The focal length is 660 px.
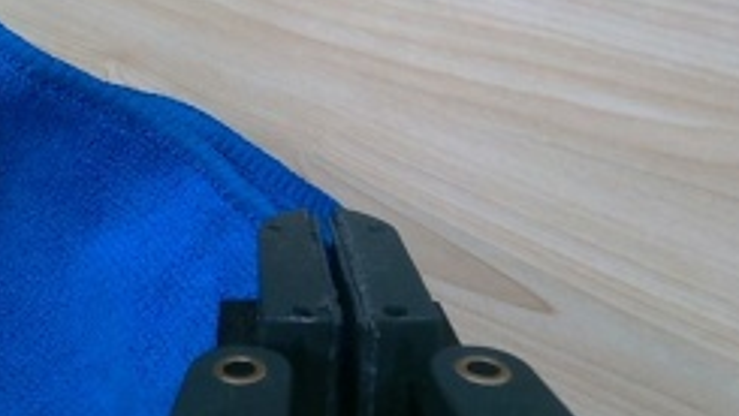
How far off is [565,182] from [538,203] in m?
0.01

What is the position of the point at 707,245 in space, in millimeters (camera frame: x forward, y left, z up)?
(192, -89, -10)

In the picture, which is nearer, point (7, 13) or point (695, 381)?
point (695, 381)

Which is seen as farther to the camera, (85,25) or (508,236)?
(85,25)

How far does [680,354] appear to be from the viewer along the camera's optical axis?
17.4cm

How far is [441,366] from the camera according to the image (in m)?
0.07

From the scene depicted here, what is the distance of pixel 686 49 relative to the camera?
0.24 metres

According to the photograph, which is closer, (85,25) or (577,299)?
(577,299)

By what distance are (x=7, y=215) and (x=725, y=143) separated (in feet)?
0.67

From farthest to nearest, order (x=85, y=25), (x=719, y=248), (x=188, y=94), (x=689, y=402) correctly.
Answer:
1. (x=85, y=25)
2. (x=188, y=94)
3. (x=719, y=248)
4. (x=689, y=402)

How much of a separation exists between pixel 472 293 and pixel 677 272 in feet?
0.17

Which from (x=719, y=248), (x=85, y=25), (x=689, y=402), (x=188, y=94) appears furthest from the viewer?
(x=85, y=25)

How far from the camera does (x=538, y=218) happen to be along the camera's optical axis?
0.653 feet

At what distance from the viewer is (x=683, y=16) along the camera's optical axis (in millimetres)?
248

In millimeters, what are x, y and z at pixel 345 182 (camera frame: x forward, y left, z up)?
(210, 8, 8)

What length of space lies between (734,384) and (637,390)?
0.02 m

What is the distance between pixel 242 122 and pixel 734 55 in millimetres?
163

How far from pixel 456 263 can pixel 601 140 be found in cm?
6.4

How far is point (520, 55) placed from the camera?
24.0cm

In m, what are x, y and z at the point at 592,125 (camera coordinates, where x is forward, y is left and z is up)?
(0.220, -0.068, 0.026)

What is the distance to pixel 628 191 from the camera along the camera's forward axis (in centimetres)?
20.4

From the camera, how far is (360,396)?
7.5 cm

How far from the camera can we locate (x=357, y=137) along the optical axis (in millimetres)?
222
